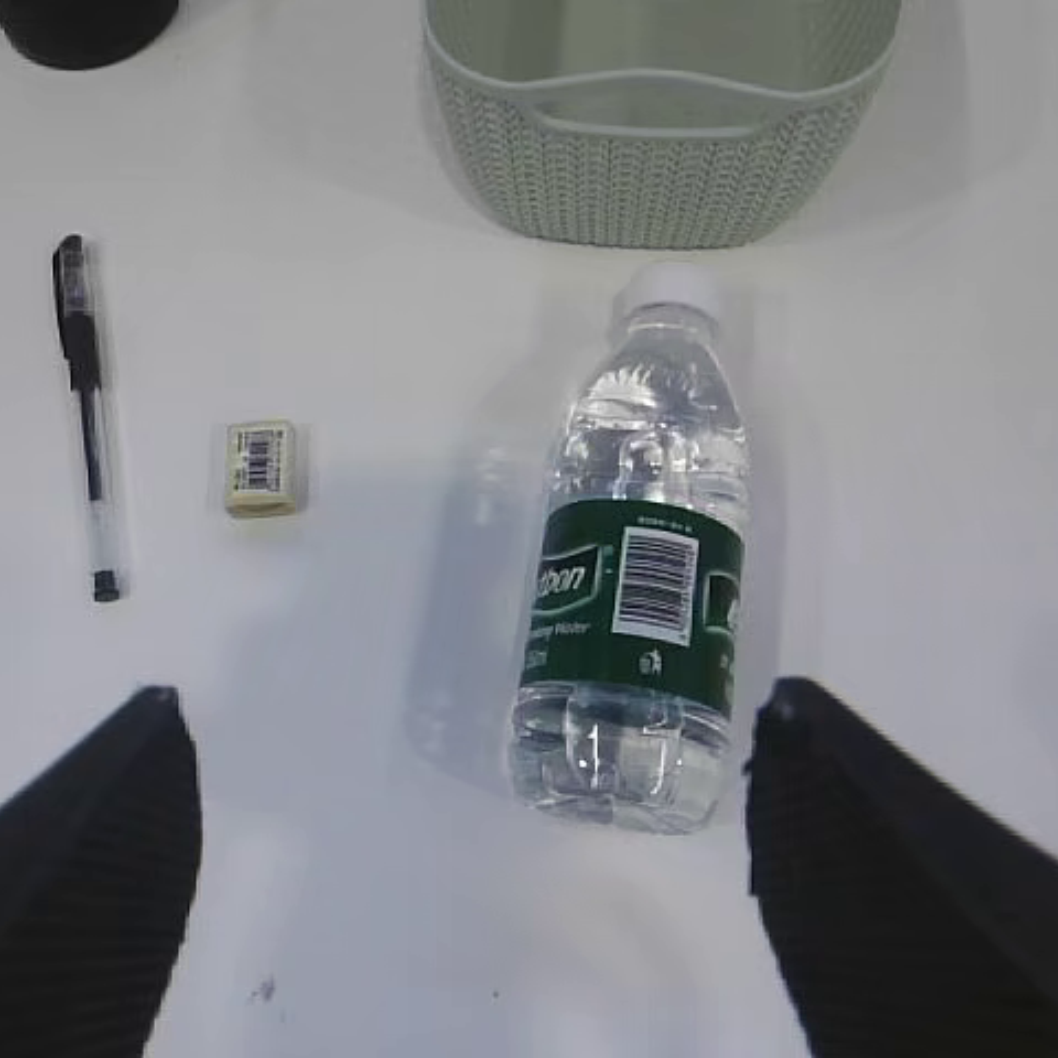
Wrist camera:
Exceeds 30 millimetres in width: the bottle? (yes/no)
Yes.

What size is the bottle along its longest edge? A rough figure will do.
Approximately 175 millimetres.

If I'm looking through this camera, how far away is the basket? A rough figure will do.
Approximately 333 millimetres.

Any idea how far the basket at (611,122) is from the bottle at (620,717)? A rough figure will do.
Approximately 179 millimetres.

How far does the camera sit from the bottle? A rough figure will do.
Approximately 283 millimetres.

